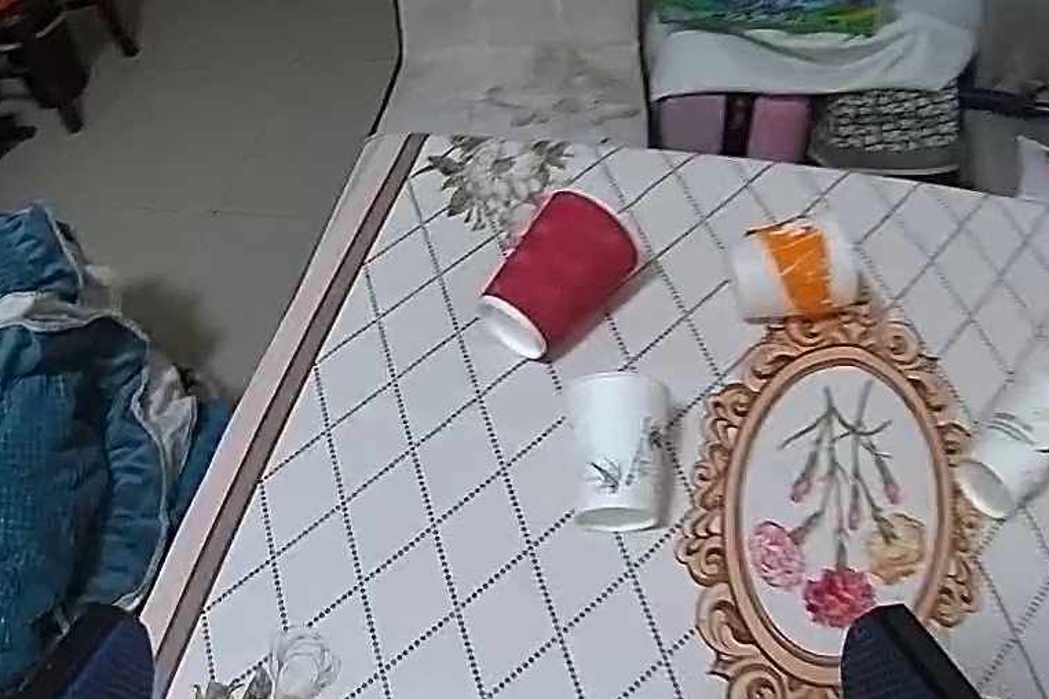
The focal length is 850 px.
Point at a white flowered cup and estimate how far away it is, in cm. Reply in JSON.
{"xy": [621, 454], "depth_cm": 51.6}
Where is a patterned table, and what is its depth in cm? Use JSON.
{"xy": [488, 668], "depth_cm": 50.4}
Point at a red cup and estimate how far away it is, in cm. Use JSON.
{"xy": [563, 271], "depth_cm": 60.4}
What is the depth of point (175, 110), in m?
2.113
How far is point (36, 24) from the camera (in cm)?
190.7
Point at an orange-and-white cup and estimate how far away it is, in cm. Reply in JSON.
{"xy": [793, 271], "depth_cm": 57.8}
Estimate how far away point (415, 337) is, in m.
0.658
